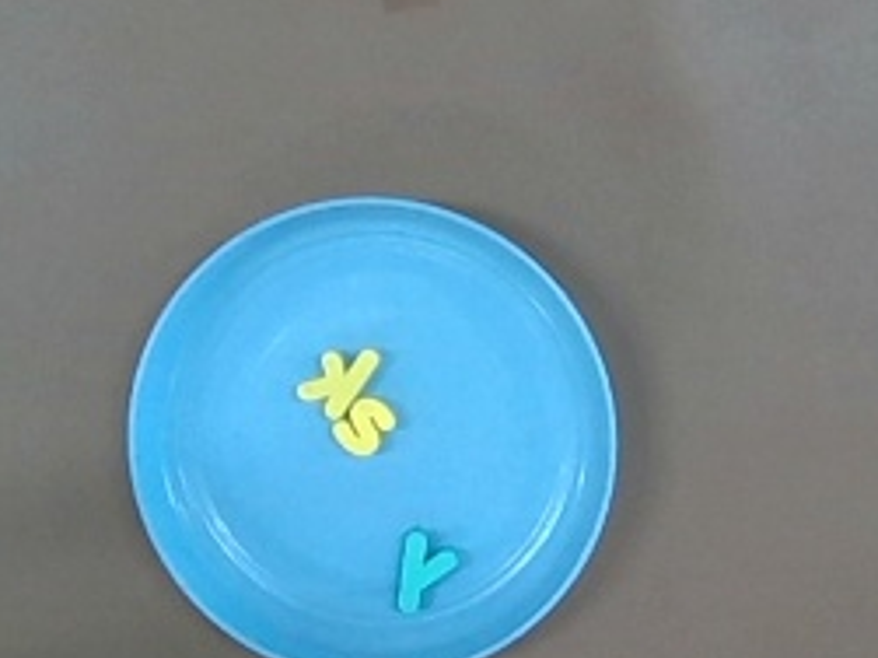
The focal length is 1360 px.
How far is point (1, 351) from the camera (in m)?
0.570
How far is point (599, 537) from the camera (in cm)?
54.5
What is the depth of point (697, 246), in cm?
55.9
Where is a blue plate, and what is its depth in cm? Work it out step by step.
Position in the image: (229, 509)
Endpoints: (127, 439), (617, 439)
Span in the image = 617 - 127 = 490 px
Actual span ≈ 19.8 cm
Distance = focal length × actual span / span in the image = 1360 × 19.8 / 490 = 55.0 cm
